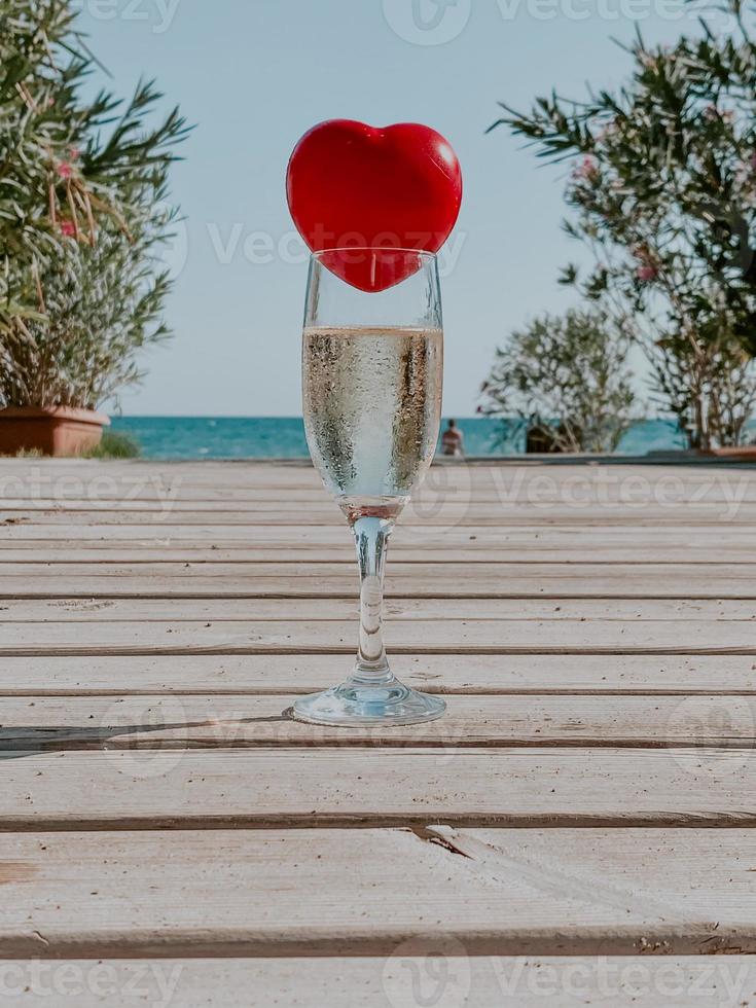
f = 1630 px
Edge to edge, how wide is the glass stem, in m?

0.010 meters

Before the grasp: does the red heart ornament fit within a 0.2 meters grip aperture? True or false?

true

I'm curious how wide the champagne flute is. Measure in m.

0.051 meters

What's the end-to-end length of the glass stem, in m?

0.071 meters

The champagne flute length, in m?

0.193 meters

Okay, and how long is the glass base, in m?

0.063 meters

